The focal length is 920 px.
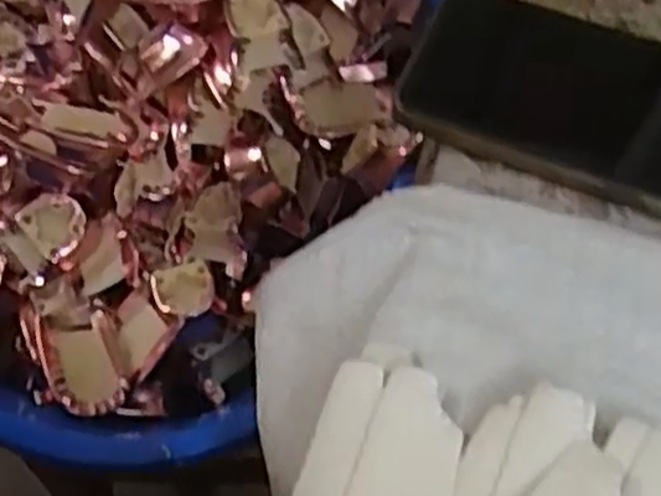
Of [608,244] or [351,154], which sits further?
[351,154]

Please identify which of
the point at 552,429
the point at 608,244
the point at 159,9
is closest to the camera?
the point at 552,429

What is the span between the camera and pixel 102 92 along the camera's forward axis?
472mm

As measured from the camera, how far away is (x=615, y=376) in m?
0.303

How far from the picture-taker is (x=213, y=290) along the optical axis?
1.521 ft

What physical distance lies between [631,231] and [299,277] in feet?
0.391

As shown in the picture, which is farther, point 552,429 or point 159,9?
point 159,9

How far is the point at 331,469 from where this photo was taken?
10.87 inches

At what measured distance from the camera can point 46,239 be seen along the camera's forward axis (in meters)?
0.457

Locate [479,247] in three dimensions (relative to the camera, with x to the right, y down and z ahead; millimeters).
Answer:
(51, 0, 320)

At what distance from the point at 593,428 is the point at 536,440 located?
0.75 inches

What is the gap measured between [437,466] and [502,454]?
0.065 ft

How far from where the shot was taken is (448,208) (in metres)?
0.328

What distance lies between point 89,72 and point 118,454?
0.666 feet

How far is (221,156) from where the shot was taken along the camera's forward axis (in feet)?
1.546

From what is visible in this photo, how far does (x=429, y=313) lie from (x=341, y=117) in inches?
7.99

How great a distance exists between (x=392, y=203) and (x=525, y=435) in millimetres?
98

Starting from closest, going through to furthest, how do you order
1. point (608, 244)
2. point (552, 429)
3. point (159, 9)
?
point (552, 429), point (608, 244), point (159, 9)

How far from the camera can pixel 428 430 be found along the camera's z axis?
283 millimetres

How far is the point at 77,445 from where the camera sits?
379 mm

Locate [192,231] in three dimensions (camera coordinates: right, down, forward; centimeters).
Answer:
(-7.2, -0.9, 46.9)

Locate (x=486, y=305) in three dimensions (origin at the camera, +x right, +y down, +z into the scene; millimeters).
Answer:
(51, 19, 310)
